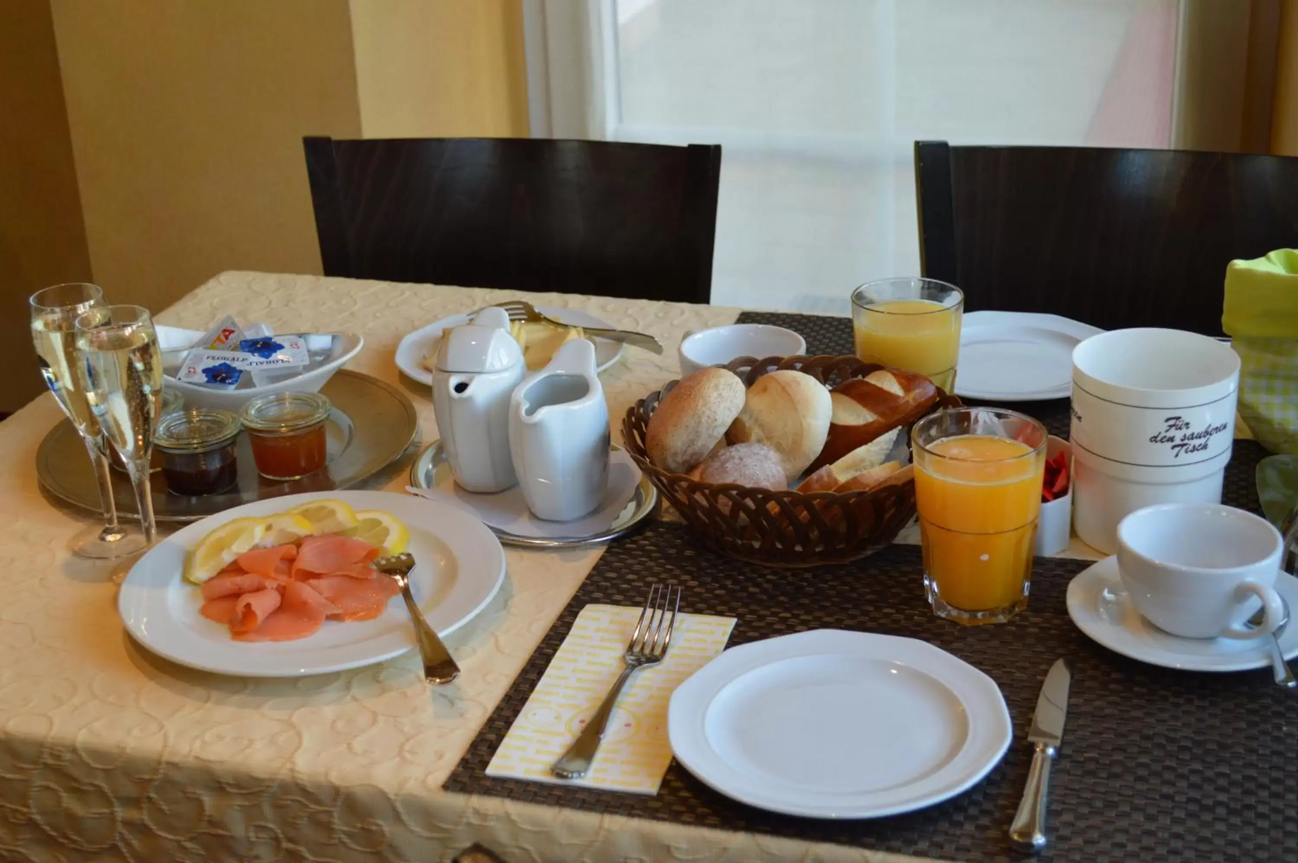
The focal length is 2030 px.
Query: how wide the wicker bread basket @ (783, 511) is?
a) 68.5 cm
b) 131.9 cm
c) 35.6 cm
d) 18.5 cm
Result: d) 18.5 cm
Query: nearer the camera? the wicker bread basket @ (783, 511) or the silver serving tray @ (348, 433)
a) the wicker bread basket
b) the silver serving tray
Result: a) the wicker bread basket
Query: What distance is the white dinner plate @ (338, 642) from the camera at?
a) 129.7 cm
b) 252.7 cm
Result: a) 129.7 cm
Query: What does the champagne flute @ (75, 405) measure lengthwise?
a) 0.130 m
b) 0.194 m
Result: b) 0.194 m
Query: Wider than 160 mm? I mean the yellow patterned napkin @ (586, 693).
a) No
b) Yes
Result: a) No
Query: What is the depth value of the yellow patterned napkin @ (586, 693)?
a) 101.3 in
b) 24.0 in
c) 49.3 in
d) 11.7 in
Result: c) 49.3 in
